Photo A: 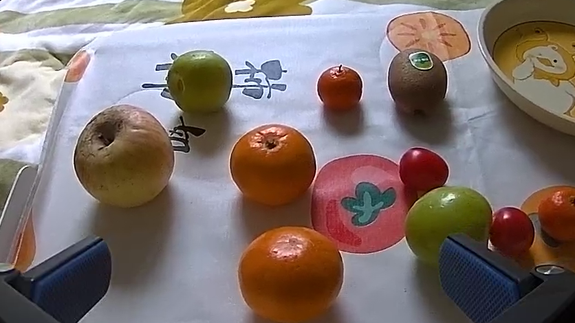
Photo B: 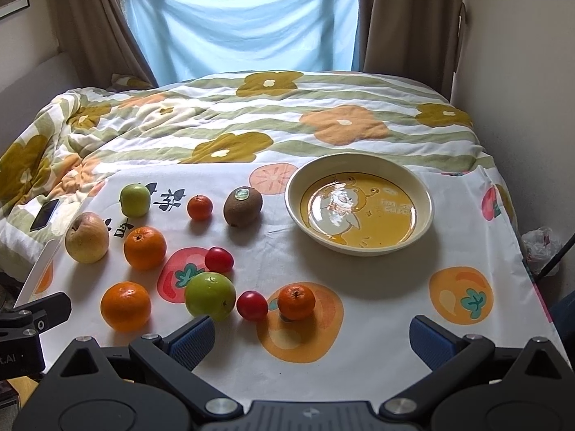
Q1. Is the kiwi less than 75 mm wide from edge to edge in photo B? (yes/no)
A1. Yes.

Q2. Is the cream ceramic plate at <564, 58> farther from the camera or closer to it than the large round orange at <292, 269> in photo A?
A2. Farther.

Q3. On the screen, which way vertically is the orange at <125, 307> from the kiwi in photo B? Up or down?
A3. Down.

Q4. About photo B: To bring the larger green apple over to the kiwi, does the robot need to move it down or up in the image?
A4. Up.

